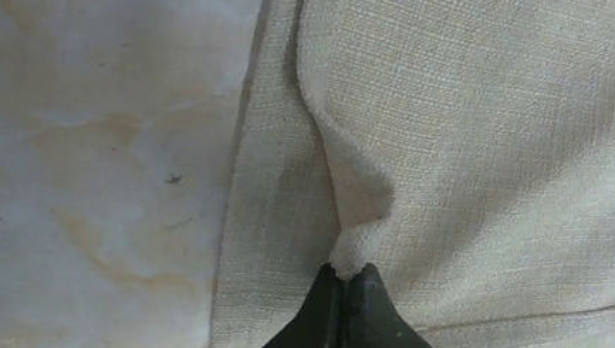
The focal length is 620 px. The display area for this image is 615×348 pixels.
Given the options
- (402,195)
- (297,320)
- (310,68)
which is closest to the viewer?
(297,320)

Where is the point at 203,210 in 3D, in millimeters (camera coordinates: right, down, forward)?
(-22, 8, 135)

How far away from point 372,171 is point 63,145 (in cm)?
6.6

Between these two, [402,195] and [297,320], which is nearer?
[297,320]

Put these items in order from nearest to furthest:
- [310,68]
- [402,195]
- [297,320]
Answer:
[297,320] → [310,68] → [402,195]

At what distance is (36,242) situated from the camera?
4.92 inches

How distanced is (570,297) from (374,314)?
11.7cm

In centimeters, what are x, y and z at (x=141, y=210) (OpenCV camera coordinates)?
(-3.4, 0.8, 13.0)

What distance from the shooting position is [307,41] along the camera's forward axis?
0.410ft

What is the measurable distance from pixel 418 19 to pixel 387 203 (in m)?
0.044

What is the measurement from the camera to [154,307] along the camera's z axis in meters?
0.142

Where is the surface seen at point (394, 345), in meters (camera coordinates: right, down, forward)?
(0.013, 0.026, 0.092)

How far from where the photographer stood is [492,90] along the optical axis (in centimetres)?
14.8

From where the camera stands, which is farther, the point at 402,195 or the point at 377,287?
the point at 402,195

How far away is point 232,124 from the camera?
128 millimetres

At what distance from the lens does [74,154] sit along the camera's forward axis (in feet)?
0.393

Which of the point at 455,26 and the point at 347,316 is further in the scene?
the point at 455,26

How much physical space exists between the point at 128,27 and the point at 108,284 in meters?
0.056

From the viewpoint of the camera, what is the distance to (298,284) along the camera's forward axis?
154 millimetres

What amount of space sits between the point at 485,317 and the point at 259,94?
0.106 metres

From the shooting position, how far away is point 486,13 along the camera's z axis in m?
0.138

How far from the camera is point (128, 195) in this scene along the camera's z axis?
12.7 cm
